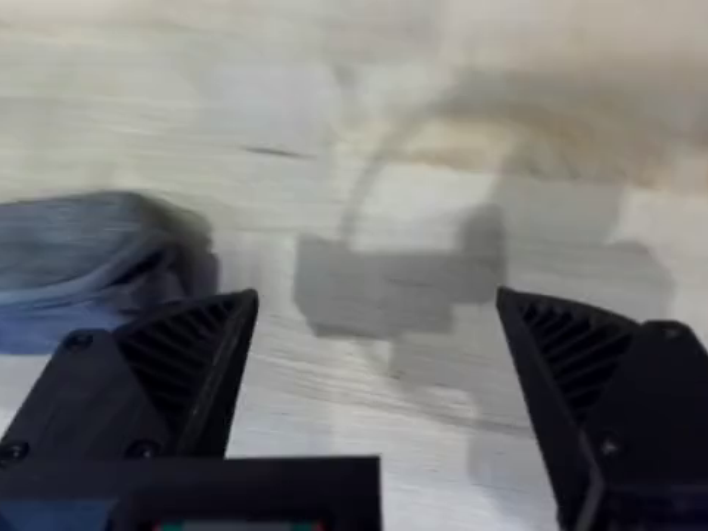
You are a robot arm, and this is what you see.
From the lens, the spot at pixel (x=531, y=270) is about 27.1 cm away.
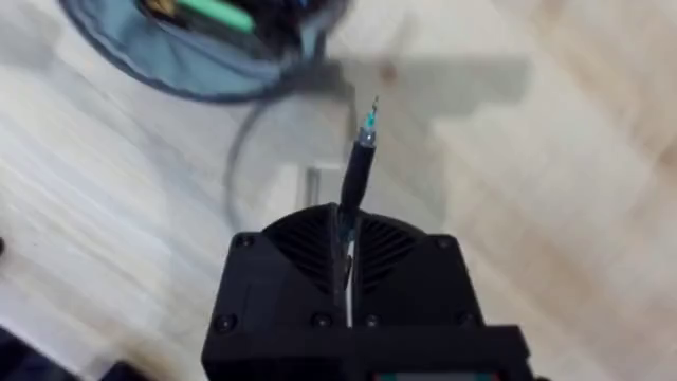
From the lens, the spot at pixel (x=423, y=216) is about 30.6 cm away.
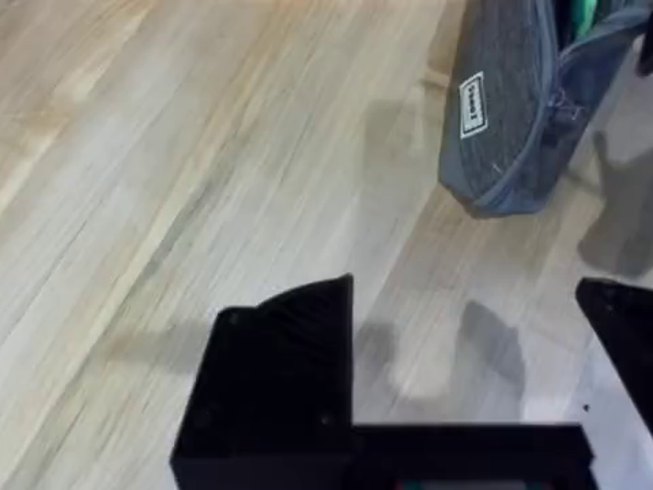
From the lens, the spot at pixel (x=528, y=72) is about 27.2 cm away.
